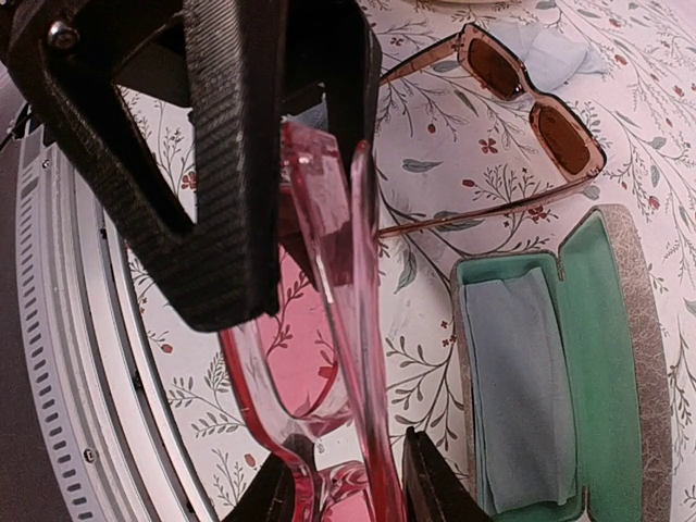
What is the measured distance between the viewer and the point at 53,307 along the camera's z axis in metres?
0.23

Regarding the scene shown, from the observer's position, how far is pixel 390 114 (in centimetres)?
25.3

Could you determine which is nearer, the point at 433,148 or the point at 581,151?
the point at 581,151

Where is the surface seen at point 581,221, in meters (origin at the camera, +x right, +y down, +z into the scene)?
(0.111, -0.018, 0.154)

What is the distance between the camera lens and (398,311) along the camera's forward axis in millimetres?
209

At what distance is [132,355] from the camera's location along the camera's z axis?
0.704 feet

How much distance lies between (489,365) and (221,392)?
15.5 centimetres

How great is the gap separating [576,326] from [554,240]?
6.4 cm

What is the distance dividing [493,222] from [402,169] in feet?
0.22

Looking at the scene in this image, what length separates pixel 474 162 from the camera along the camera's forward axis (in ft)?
0.77

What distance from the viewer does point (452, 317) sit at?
0.20 m

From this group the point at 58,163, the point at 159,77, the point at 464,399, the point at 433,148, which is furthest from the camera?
the point at 58,163

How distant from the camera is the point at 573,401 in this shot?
6.55 inches

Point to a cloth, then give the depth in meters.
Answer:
(517,370), 0.186 meters

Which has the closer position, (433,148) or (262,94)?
(262,94)

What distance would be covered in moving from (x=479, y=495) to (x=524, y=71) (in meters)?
0.27

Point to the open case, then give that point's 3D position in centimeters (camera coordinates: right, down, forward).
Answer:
(614, 326), at (11.2, 2.9, 12.7)

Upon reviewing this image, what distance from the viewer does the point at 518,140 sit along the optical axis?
0.24 metres

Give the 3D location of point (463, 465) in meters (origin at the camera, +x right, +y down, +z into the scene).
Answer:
(0.064, 0.115, 0.177)
